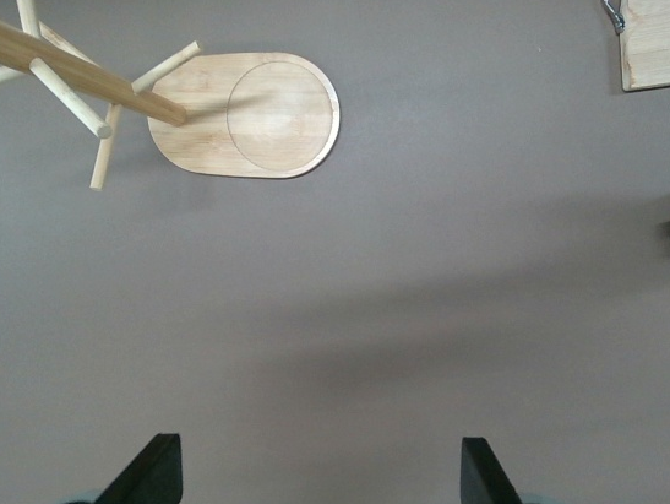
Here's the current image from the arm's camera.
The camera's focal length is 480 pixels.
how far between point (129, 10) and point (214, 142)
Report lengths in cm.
17.5 cm.

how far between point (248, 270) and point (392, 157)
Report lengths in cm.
21.5 cm.

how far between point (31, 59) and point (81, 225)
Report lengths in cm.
31.3 cm.

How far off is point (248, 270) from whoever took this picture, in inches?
22.5 in.

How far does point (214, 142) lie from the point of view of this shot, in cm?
54.8 cm.

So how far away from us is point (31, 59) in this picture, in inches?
12.0 in.

